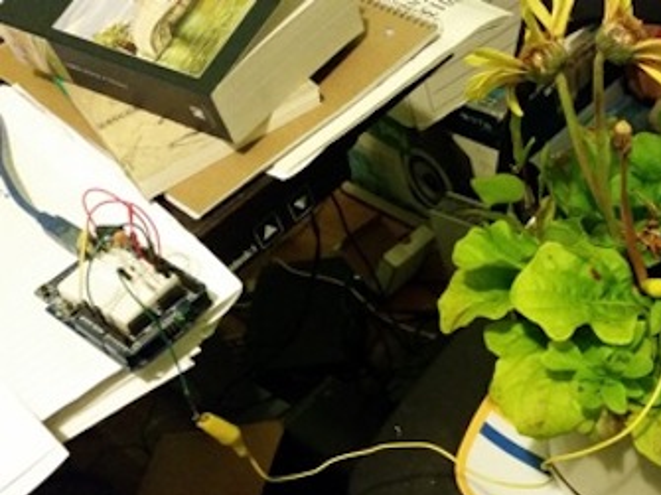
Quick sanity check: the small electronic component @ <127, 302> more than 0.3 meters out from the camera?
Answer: yes
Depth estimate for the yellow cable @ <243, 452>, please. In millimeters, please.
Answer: Estimated at 768 millimeters.
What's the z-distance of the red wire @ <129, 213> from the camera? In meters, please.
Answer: Around 0.734 meters.
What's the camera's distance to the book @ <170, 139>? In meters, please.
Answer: It's roughly 0.748 meters from the lens.
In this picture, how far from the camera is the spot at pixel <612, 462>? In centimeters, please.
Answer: About 63.7 centimeters from the camera.
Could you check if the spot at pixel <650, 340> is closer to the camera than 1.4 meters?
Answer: yes
